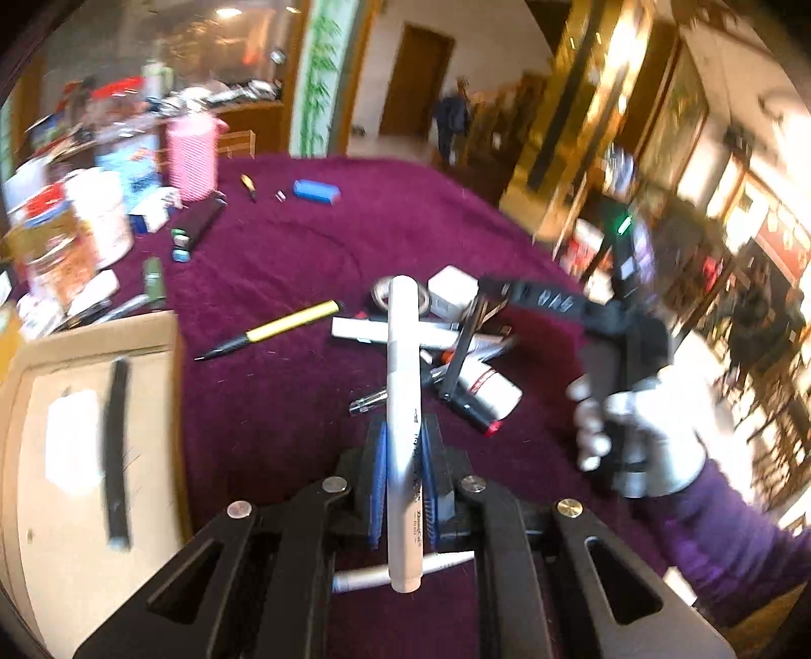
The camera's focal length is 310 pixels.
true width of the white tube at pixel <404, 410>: 11 mm.
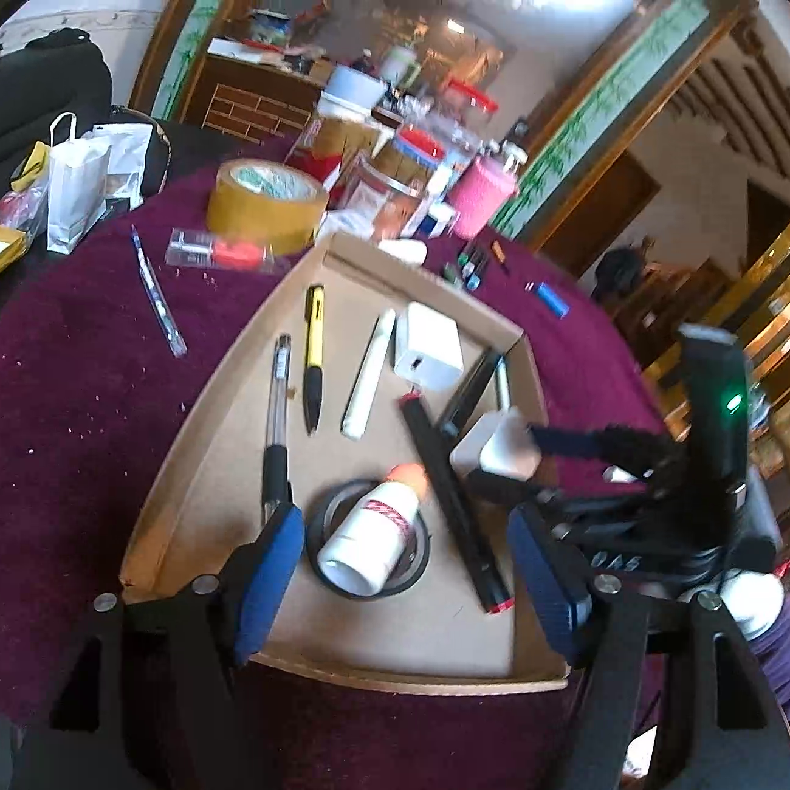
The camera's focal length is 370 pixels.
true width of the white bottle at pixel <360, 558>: 25 mm.
